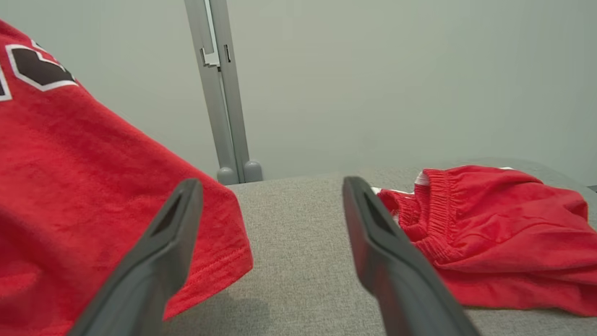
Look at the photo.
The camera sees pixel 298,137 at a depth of 64cm.
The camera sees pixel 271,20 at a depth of 55cm.
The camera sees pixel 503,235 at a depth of 29cm.
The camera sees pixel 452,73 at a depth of 59cm.
